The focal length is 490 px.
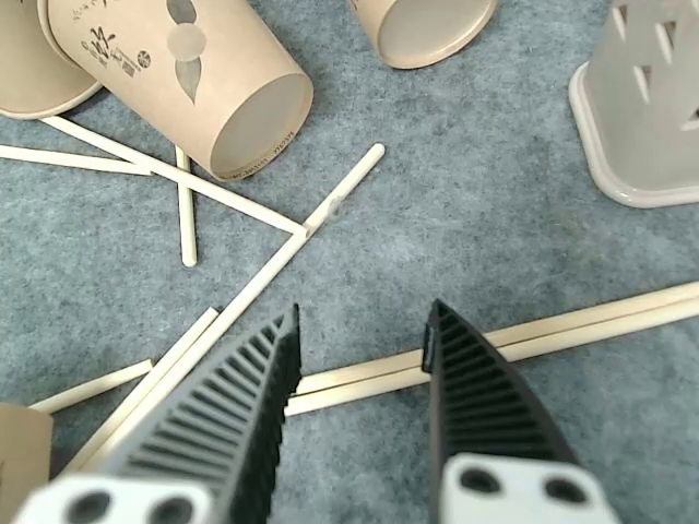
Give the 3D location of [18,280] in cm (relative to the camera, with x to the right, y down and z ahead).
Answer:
(-13.7, 0.7, 20.6)

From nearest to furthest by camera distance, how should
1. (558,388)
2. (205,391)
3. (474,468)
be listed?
1. (474,468)
2. (205,391)
3. (558,388)

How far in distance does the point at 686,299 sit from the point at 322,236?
130 mm

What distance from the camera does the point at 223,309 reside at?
0.190 meters

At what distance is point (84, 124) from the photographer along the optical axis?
234 mm

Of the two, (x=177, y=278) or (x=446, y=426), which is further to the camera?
(x=177, y=278)

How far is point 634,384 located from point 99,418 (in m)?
0.185

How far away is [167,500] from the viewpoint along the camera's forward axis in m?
0.071

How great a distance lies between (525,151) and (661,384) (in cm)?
9.9

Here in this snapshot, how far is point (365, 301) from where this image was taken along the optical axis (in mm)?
184

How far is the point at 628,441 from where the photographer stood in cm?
15.6

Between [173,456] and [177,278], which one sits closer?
[173,456]

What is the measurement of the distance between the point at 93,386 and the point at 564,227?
0.185 meters

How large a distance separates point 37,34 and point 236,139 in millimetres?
101

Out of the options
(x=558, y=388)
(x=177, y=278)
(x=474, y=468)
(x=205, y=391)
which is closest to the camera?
(x=474, y=468)

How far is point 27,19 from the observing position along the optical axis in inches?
7.71

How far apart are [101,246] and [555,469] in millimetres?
193

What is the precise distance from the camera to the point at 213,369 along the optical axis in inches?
3.99

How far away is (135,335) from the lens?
7.49 inches

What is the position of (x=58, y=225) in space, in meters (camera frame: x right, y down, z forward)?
(-0.125, -0.016, 0.214)

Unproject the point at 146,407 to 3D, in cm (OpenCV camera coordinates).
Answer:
(-7.2, 5.2, 17.7)

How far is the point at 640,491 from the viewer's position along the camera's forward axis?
0.150m

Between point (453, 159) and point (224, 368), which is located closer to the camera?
point (224, 368)
